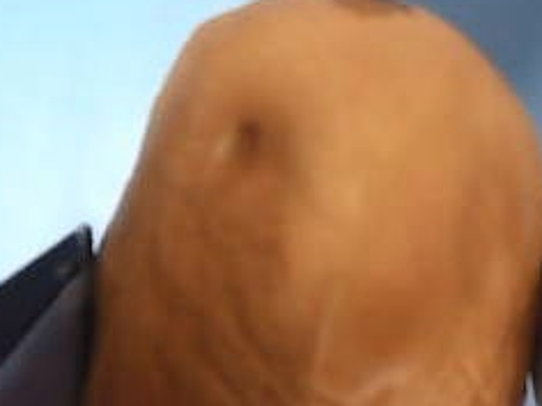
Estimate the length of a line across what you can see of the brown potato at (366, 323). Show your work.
Actual size ≈ 4.7 cm
Opposite edges: (97, 281), (530, 350)
Size in the image = √((530 − 97)² + (350 − 281)²) = 438 px
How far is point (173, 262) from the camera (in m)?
0.103
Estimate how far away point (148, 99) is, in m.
0.161
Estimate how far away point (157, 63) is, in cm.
16.1
